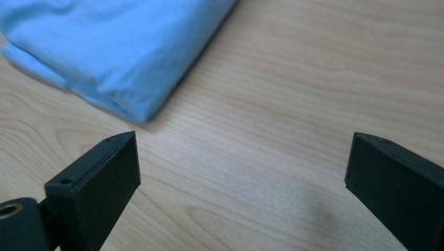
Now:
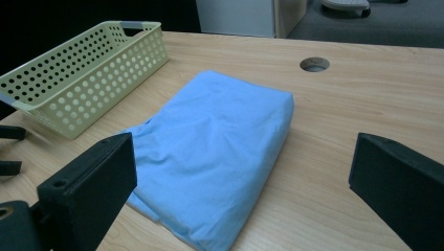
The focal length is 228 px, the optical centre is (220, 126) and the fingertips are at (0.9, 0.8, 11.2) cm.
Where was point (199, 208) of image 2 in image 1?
[111, 54]
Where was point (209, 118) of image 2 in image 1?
out of view
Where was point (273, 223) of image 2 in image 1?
[220, 80]
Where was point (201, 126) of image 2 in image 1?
out of view
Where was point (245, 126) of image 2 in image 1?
out of view
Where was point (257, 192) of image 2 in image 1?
[198, 41]
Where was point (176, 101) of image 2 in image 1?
out of view
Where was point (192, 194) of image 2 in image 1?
[101, 40]
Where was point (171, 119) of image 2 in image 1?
out of view
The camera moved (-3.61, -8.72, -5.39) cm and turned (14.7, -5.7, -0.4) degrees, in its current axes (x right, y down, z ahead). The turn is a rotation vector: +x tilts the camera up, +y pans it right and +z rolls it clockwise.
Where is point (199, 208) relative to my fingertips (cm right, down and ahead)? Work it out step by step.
Same point in image 1: (111, 54)
Lens distortion: small
Without the rotation = (111, 54) rotated by (-14.7, 5.7, 0.4) degrees = (142, 116)
Shift in y = 116 - 208 = -92 px
Pixels from centre = 116 - 126 = -10 px
Depth = (focal length × move down - pixels from centre × move ahead) / shift = (228 × (-8.72) - (-10) × (-5.39)) / (-92) = (-1988.16 - 53.9) / (-92) = -2042.06 / (-92) = 22.2 cm
Right of the camera = (x - centre x) × depth / focal length = (199 - 220) × 22.2 / 228 = -2.0 cm
Down from the camera = (y - centre y) × depth / focal length = (208 - 126) × 22.2 / 228 = 8.0 cm
From the fingertips = (right, down, depth) - fingertips = (-2.0, 8.0, 22.2) - (0.9, 0.8, 11.2) = (-2.9, 7.2, 11.0) cm
Is that point where the fingertips would close? no
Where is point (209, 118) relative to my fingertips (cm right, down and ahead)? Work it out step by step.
Same point in image 1: out of view, so can't triangulate
Depth ≈ 30.6 cm
Right of the camera = (x - centre x) × depth / focal length = (209 - 220) × 30.6 / 228 = -1.5 cm
Down from the camera = (y - centre y) × depth / focal length = (118 - 126) × 30.6 / 228 = -1.1 cm
From the fingertips = (right, down, depth) - fingertips = (-1.5, -1.1, 30.6) - (0.9, 0.8, 11.2) = (-2.4, -1.9, 19.4) cm
Is that point where the fingertips would close? no
